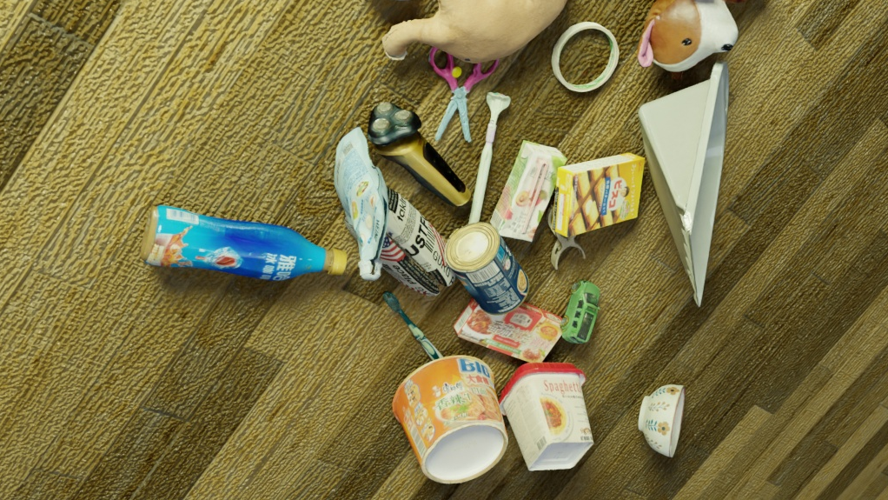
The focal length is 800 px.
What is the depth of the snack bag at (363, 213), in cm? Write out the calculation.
Edge pixels: (341, 138), (380, 275)
Physical size ≈ 15.3 cm
Size in pixels = √((380 − 341)² + (275 − 138)²) = 142 px
Depth = focal length × physical size ÷ size in pixels = 800 × 15.3 ÷ 142 = 86.2 cm
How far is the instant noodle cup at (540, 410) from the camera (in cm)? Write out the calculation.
Edge pixels: (544, 362), (544, 470)
Physical size ≈ 15.5 cm
Size in pixels = 470 − 362 = 108 px
Depth = focal length × physical size ÷ size in pixels = 800 × 15.5 ÷ 108 = 114.8 cm
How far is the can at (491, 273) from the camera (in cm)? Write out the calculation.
Edge pixels: (459, 228), (514, 308)
Physical size ≈ 12.5 cm
Size in pixels = √((514 − 459)² + (308 − 228)²) = 97 px
Depth = focal length × physical size ÷ size in pixels = 800 × 12.5 ÷ 97 = 103.1 cm
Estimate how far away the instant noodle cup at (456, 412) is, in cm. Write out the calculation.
Edge pixels: (424, 363), (479, 476)
Physical size ≈ 17.3 cm
Size in pixels = √((479 − 424)² + (476 − 363)²) = 126 px
Depth = focal length × physical size ÷ size in pixels = 800 × 17.3 ÷ 126 = 109.8 cm
